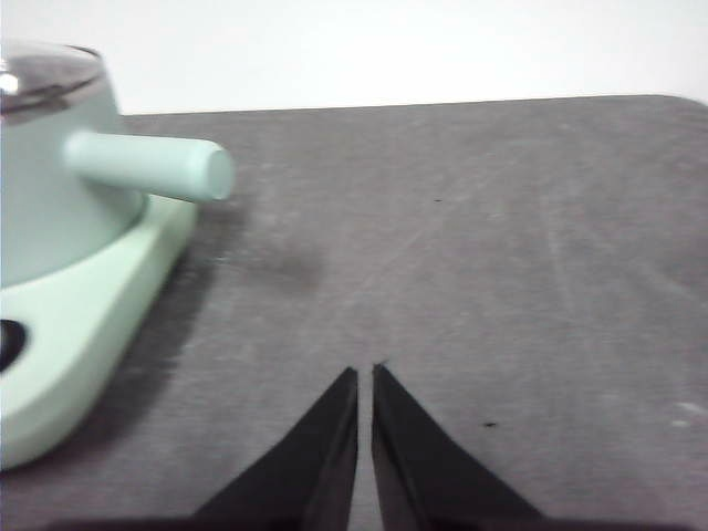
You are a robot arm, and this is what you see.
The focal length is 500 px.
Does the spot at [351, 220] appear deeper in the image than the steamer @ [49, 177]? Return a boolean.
True

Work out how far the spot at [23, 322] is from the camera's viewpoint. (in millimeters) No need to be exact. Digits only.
242

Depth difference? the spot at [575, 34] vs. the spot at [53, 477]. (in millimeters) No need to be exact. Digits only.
381

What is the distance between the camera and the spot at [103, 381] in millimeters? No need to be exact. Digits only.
250

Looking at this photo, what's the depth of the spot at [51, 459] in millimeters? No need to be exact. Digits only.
242

